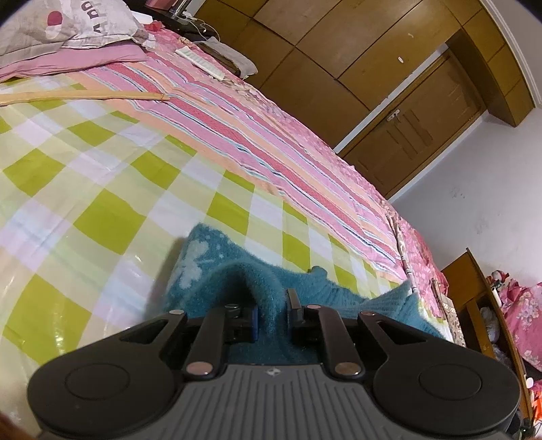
**What's the depth to the spot at pixel <143, 258>? No need to be exact. Answer in a sentence.**
Looking through the camera, the spot at pixel <143, 258> is about 200 mm away.

**Say how far the spot at pixel <122, 305> is from the spot at pixel <126, 119>. No need to be exact. Answer in a sentence.**
The direct distance between the spot at pixel <122, 305> and the spot at pixel <126, 119> works out to 301 mm.

**ok so the spot at pixel <126, 119> and the spot at pixel <122, 305>, which one is further away from the camera in this shot
Answer in a sentence.**
Comparing the spot at pixel <122, 305> and the spot at pixel <126, 119>, the more distant object is the spot at pixel <126, 119>.

**I need to know: is the spot at pixel <292, 178> over 300 mm from the camera? Write 1 for yes and 0 for no.**
1

